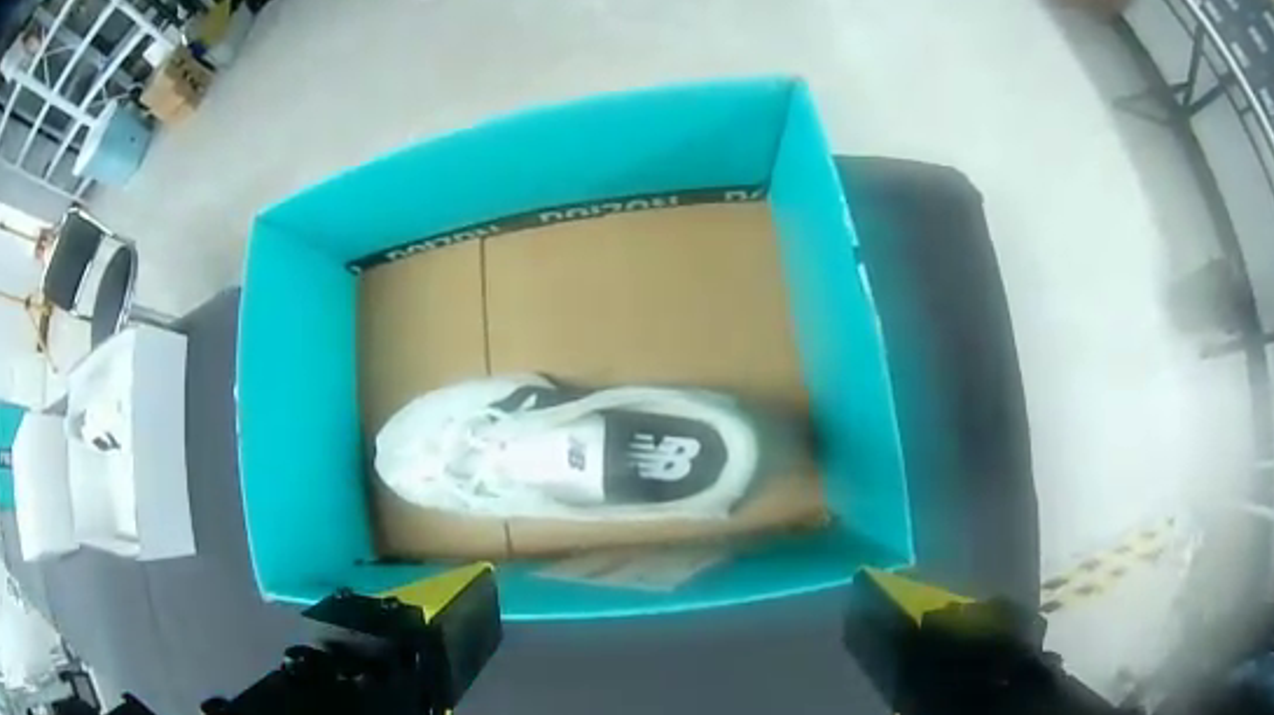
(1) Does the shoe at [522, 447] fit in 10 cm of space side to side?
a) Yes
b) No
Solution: a
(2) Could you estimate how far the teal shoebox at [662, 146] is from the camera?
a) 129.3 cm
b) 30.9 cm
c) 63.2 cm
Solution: b
